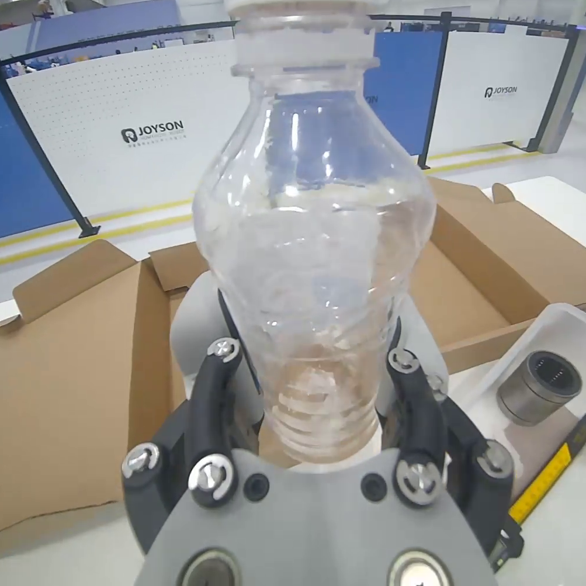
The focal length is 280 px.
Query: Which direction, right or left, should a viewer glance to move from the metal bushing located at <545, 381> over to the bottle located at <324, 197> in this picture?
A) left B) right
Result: A
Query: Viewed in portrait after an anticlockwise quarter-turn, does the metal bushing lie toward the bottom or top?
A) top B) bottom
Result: A
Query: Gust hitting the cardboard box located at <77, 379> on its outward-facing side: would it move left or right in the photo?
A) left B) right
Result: B
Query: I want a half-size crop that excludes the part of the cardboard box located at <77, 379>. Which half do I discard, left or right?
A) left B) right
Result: A
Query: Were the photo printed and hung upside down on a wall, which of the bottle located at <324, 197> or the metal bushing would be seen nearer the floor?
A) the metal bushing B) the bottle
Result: B
